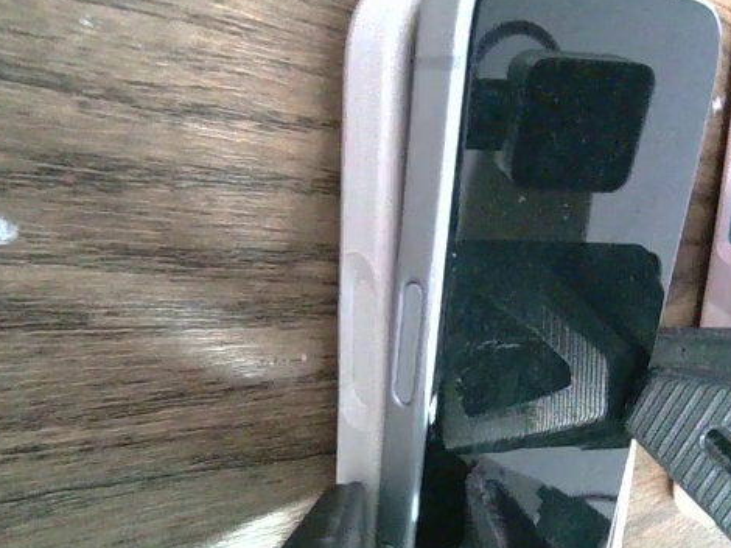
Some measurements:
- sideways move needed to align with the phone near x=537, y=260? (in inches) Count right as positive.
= +0.7
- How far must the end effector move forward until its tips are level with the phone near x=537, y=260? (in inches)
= 0.5
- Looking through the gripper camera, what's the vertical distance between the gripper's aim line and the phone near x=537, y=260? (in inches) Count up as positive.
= +1.5
